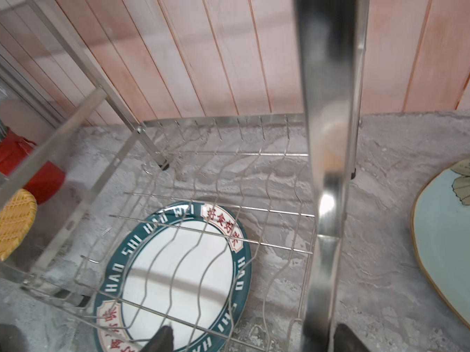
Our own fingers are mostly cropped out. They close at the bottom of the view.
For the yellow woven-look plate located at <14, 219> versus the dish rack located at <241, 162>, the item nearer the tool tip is the dish rack.
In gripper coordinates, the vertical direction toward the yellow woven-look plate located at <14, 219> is down.
